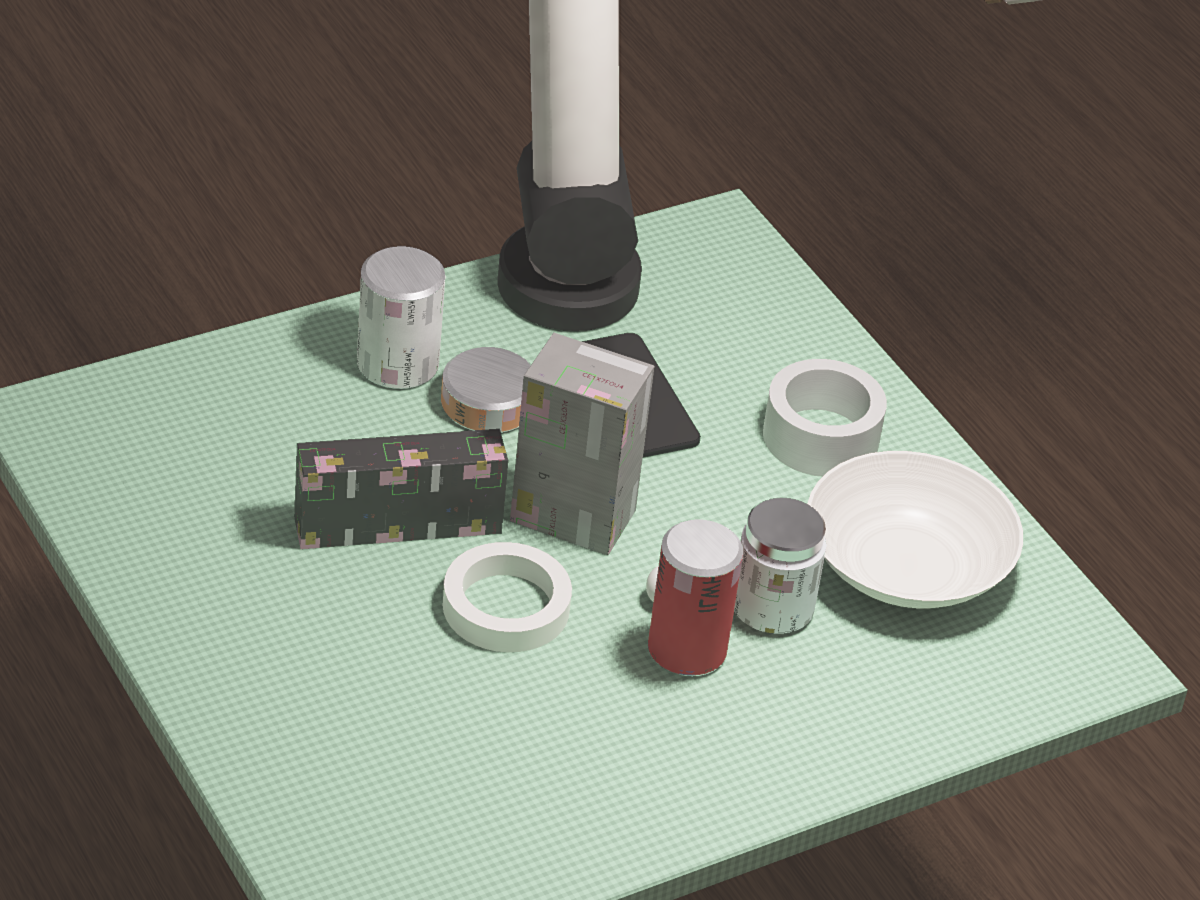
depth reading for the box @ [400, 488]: 2.75 m
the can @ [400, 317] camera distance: 2.88 m
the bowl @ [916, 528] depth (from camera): 2.86 m
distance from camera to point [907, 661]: 2.74 m
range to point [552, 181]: 2.94 m
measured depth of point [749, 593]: 2.73 m
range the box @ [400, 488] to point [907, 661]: 0.45 m
